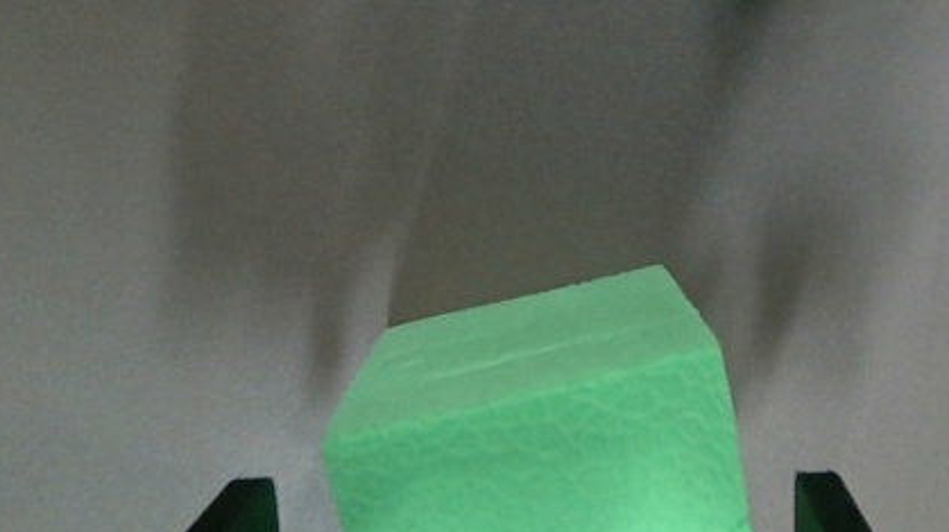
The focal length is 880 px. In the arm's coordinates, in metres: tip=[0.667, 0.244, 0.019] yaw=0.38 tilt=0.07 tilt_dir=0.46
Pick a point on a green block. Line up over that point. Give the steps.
Green block: at (533, 458)
Spot straight below the gripper: (538, 485)
Gap right in the picture ≈ 0.000 m
Gap up in the picture ≈ 0.022 m
Picture right, in the arm's axes = (cos(yaw), sin(yaw)) = (cos(0.38), sin(0.38)) = (0.929, 0.371)
Picture up, in the arm's axes = (-sin(yaw), cos(yaw)) = (-0.371, 0.929)
Move = gap right × picture right + gap up × picture up = 0.000 × (0.929, 0.371) + 0.022 × (-0.371, 0.929) = (-0.008, 0.020) m
New position = tip + move = (0.667, 0.244) + (-0.008, 0.020) = (0.659, 0.264) m
Length of the move = √((-0.008)² + 0.020²) = 0.022 m
Already lined up (within 0.02 m)? 0.022 ≥ 0.02, so no
